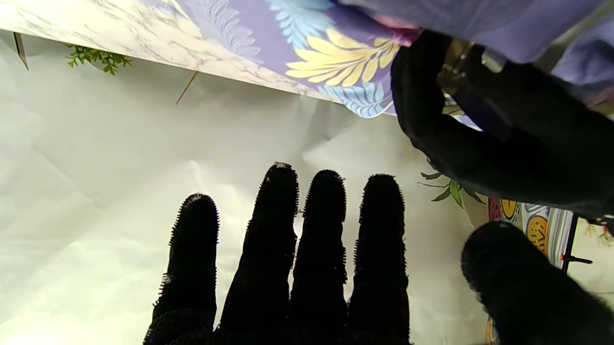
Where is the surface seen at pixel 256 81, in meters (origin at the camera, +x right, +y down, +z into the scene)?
(-0.091, -0.196, 0.543)

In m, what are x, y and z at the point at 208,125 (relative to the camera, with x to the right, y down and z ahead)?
(-0.224, -0.122, 0.641)

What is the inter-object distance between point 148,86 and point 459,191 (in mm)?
1057

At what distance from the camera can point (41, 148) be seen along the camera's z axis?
53.0 cm

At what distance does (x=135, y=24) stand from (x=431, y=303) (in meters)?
1.036

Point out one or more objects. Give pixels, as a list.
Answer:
- pillowcase (335, 52)

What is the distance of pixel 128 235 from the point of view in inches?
23.27

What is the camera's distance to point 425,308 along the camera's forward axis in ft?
2.793

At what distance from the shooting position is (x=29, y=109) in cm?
52.5

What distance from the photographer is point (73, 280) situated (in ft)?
1.824

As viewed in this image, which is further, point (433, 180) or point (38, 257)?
point (433, 180)

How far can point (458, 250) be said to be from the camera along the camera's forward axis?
0.927 m

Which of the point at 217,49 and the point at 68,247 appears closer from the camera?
the point at 217,49

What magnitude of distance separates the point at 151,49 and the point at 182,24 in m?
0.140

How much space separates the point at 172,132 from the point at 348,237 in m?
0.627

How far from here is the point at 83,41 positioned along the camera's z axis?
441 millimetres

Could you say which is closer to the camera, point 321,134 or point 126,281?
point 126,281

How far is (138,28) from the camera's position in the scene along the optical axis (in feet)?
1.200
